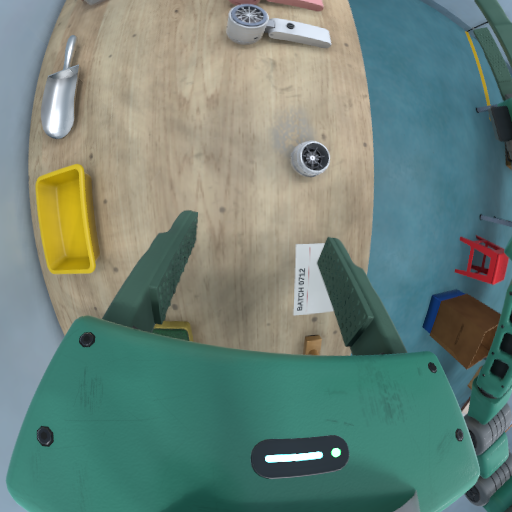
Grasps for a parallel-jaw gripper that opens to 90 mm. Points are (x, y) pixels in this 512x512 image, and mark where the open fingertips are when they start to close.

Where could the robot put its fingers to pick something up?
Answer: [[295, 138], [317, 184]]

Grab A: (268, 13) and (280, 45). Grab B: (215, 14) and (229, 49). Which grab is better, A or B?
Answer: A

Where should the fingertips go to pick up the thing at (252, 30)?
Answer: [[272, 16], [274, 40]]

